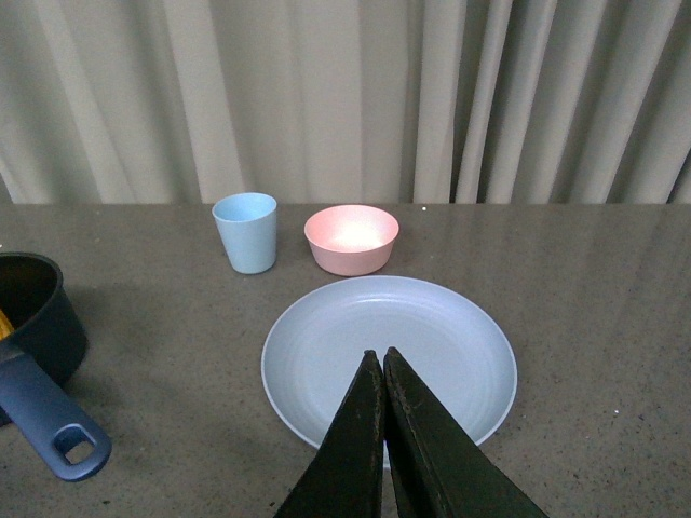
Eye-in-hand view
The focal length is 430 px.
Prompt: In an upside-down mirrored copy of this picture, flipped only top to bottom, which half holds the part of the pot near (51, 318): right or left?
1: left
2: right
Response: 1

Prompt: Is the pot near (51, 318)'s pixel x-coordinate less than half the image width?
1: yes
2: no
Response: 1

